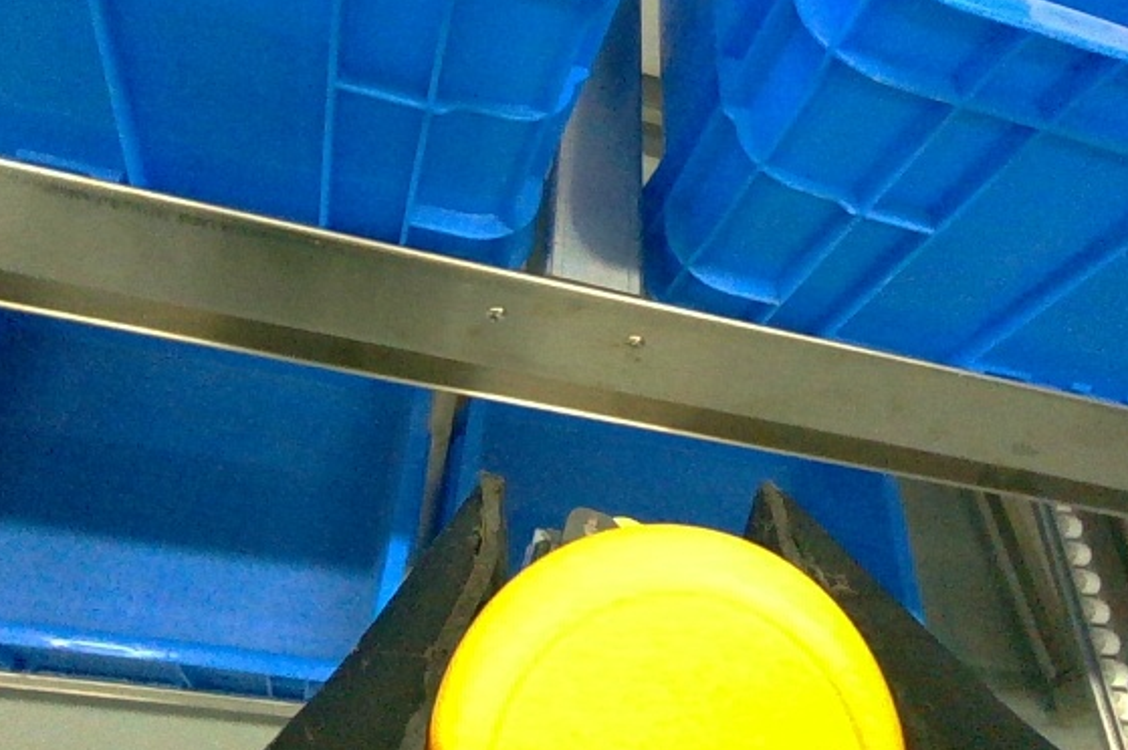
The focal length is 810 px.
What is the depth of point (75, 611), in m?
0.682
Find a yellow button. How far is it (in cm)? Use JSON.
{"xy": [656, 658], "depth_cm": 6.3}
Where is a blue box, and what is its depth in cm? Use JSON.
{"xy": [927, 53], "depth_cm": 21.8}
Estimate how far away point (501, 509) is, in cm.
9.7
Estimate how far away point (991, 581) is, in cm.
94.0
